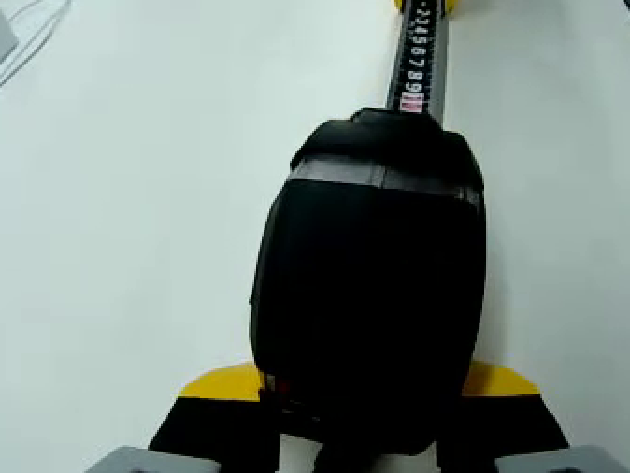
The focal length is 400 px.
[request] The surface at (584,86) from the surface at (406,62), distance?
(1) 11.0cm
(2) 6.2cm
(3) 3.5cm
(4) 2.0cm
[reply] (1) 11.0cm
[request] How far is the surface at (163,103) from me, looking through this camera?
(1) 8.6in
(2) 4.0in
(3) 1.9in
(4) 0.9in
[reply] (1) 8.6in
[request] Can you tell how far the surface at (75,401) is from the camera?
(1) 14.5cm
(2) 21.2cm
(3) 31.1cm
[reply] (1) 14.5cm
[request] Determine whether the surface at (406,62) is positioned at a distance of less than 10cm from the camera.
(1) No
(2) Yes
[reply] (1) No
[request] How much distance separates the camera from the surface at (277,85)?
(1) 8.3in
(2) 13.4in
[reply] (1) 8.3in
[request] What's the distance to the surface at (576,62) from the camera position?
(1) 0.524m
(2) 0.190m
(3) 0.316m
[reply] (2) 0.190m
